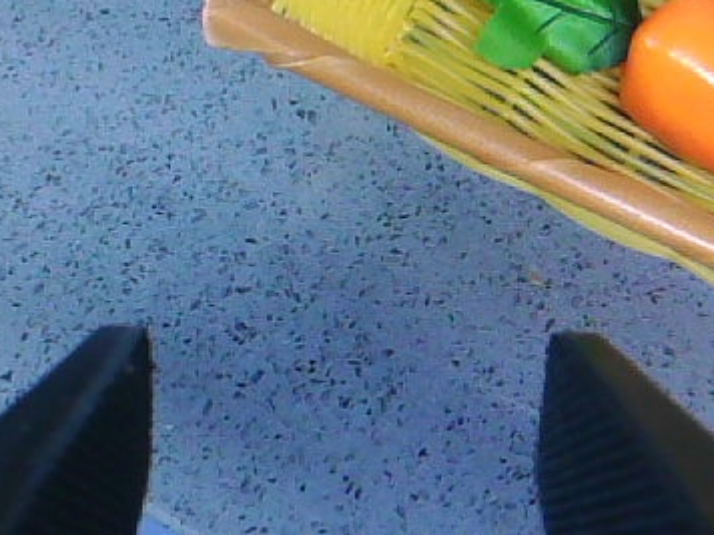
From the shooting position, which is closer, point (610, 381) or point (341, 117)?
point (610, 381)

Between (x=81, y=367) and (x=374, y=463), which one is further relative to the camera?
(x=374, y=463)

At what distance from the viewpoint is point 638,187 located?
7.90 inches

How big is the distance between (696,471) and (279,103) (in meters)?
0.217

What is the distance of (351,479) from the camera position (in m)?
0.255

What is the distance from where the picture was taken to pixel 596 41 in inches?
10.62

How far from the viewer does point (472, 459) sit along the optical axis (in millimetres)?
257

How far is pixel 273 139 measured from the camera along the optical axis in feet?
0.934

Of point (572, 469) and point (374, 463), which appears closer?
point (572, 469)

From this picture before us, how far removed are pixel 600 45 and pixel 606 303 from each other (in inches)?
2.80

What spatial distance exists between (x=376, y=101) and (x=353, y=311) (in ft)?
0.262

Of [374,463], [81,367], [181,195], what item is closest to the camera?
[81,367]

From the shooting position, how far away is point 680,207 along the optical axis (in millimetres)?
200

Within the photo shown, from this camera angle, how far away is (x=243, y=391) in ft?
0.858

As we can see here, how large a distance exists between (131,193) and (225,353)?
0.054 meters

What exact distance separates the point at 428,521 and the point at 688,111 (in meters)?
0.123

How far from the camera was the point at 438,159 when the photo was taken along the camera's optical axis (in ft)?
0.934

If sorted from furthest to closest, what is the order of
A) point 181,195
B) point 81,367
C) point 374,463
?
point 181,195 → point 374,463 → point 81,367

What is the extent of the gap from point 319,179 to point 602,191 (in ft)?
0.337

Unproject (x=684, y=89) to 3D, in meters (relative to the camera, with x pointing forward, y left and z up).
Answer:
(0.252, -0.084, 0.046)

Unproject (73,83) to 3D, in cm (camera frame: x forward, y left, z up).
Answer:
(29.0, 8.5, 5.5)

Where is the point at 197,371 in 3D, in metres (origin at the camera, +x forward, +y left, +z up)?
(0.263, 0.042, -0.027)

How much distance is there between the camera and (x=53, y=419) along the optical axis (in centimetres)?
9.3
